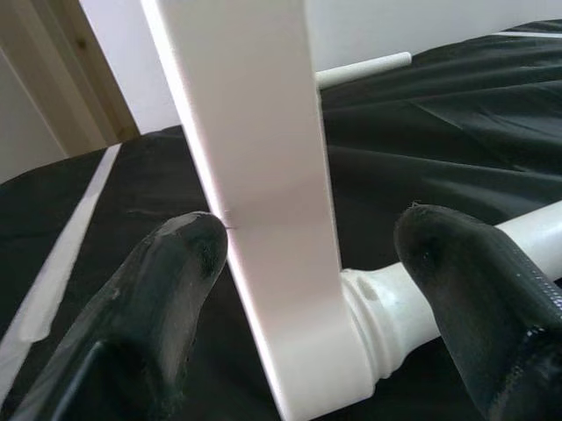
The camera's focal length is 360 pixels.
* **the point at <299, 126> z distance from camera:** 0.097 metres.
* **measured distance the point at <190, 52> to the point at <180, 356>:** 0.068 metres.
* **the point at <244, 195> z distance from camera:** 0.103 metres.
* **the point at <233, 59> camera depth:** 0.087 metres.
* **distance between the point at <513, 24> and the point at <244, 195>:** 0.993 metres.
* **depth of the point at <190, 52>:** 0.085 metres.
